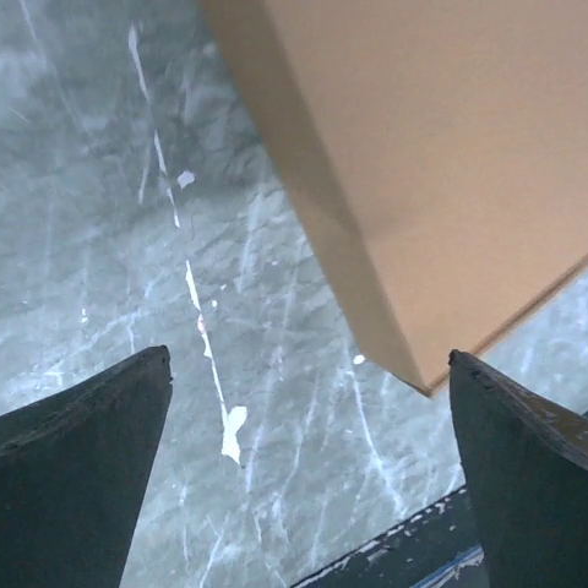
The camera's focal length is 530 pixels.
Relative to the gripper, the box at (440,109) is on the right.
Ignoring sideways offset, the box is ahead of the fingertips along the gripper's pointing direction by twelve centimetres.
